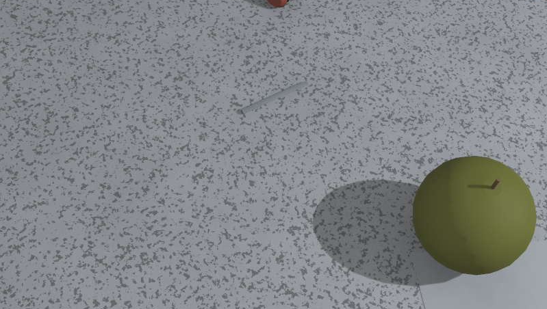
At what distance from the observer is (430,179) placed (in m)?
0.430

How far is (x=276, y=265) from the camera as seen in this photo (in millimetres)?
447

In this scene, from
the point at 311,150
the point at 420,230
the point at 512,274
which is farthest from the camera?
the point at 311,150

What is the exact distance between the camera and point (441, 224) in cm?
41.1

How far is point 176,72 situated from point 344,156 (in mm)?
152

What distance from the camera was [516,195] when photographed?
409 mm

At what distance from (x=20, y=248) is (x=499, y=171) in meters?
0.319

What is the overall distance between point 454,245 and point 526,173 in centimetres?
13.4

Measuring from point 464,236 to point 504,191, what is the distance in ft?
0.125

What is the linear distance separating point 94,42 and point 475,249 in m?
0.341

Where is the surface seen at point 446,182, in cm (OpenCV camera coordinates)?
(11.1, 1.8, 41.7)

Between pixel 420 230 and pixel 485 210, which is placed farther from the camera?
pixel 420 230

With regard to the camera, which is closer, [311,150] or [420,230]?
[420,230]

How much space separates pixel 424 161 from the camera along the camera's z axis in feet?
1.652

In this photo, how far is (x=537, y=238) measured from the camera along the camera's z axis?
1.559 ft

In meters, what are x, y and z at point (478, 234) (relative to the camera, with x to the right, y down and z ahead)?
(0.126, 0.049, 0.401)

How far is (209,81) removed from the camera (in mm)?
529

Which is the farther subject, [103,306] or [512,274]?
[512,274]

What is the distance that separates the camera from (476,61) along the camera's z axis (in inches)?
22.23

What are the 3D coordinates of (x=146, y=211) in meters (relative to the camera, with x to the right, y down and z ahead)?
(-0.090, 0.040, 0.461)

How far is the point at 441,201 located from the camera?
1.355 feet

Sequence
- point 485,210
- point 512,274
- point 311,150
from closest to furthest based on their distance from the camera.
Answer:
point 485,210, point 512,274, point 311,150

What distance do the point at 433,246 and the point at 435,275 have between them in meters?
0.040
